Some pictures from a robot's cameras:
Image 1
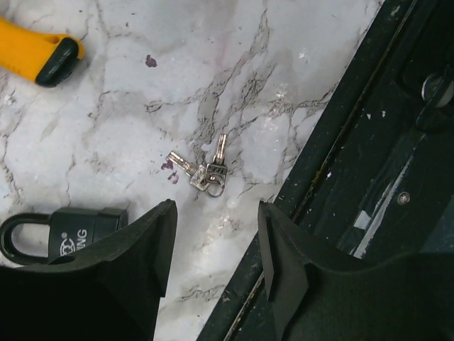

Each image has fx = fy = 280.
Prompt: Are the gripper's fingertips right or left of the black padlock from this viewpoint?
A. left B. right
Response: B

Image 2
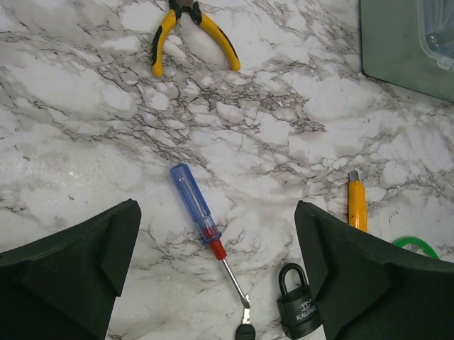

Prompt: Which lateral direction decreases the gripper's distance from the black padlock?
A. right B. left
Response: A

